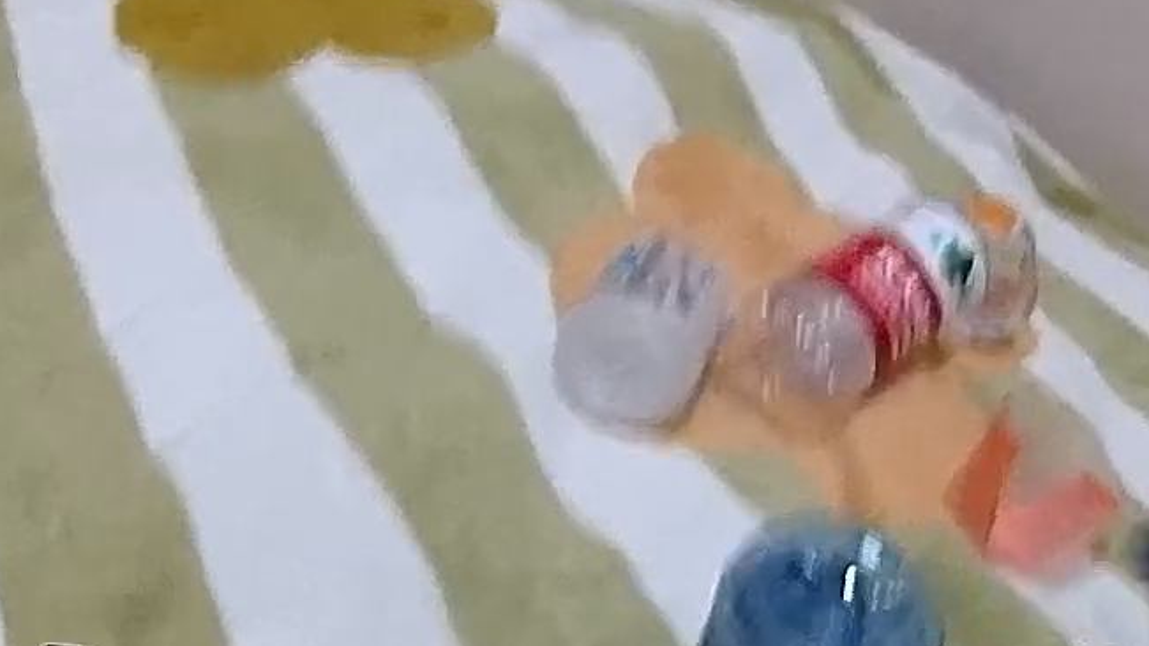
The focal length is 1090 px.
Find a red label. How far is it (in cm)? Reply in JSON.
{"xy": [865, 263], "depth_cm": 48.4}
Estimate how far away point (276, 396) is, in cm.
45.2
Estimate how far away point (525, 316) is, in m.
0.52
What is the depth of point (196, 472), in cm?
41.0
